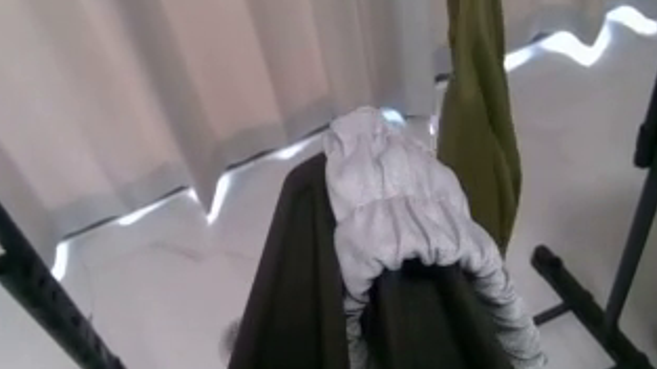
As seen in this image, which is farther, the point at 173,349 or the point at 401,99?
the point at 401,99

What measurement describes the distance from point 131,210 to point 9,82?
438mm

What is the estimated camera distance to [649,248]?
1317mm

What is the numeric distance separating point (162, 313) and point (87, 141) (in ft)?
1.30

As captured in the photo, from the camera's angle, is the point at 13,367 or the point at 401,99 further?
the point at 401,99

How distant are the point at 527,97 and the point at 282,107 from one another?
58.6 centimetres

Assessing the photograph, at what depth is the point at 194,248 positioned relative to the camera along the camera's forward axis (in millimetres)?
1504

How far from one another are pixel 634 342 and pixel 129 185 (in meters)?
1.08

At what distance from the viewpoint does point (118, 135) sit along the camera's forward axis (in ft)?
4.72

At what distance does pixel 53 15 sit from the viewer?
1206 millimetres

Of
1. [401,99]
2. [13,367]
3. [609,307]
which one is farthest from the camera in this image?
[401,99]

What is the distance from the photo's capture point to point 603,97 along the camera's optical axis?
5.371 ft

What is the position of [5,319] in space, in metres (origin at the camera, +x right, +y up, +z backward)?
(-0.706, -0.297, -1.438)

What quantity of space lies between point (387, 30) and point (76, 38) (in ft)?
2.09

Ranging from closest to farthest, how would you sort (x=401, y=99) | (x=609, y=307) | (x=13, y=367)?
(x=609, y=307)
(x=13, y=367)
(x=401, y=99)

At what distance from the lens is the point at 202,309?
1393 millimetres

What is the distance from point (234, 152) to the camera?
1.61 metres

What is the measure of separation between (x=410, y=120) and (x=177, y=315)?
699mm

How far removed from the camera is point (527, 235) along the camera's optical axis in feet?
4.56

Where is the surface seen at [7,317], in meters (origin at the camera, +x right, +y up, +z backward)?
(-0.703, -0.293, -1.441)

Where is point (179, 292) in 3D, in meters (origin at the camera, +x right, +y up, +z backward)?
(-0.318, -0.231, -1.429)

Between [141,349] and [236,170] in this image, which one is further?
[236,170]

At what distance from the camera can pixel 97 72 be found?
131.7 cm
